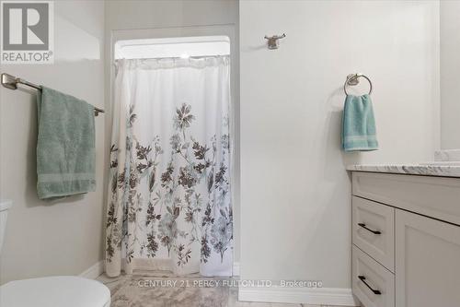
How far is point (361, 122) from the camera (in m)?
1.341
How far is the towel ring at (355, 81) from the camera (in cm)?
142.9
